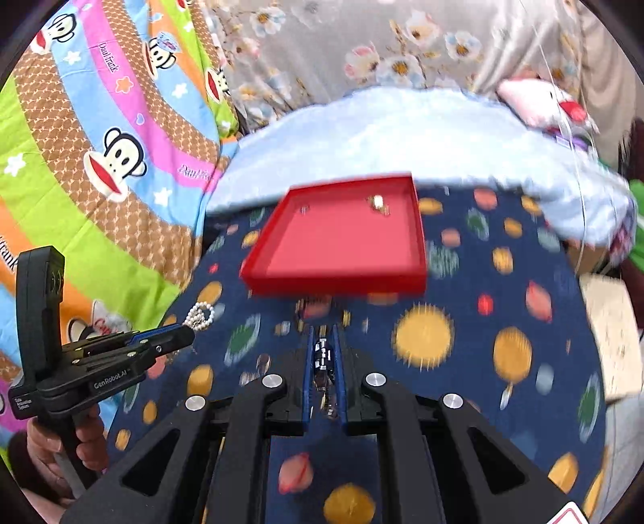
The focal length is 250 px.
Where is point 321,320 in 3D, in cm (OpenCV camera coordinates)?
(-0.3, 6.0, 30.3)

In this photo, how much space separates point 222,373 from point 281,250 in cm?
22.2

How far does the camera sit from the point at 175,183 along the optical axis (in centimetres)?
58.4

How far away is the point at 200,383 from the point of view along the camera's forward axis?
0.277 metres

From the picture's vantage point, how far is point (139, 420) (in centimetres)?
24.4

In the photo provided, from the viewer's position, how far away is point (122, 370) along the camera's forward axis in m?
0.104

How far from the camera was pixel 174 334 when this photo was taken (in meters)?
0.172

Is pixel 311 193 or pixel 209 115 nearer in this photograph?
pixel 311 193

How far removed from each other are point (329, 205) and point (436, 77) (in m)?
0.938

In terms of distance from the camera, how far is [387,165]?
0.474m

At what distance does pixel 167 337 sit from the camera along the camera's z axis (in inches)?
6.44

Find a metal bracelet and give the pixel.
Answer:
(323,361)

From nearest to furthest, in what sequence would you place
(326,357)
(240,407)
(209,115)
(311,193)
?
(240,407), (326,357), (311,193), (209,115)

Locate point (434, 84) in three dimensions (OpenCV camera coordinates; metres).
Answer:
(0.506, -0.849, 0.811)

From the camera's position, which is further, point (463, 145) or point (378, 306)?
point (463, 145)

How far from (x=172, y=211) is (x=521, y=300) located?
2.387 feet

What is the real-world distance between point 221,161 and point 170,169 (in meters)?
0.185

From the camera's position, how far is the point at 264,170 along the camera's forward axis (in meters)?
0.613
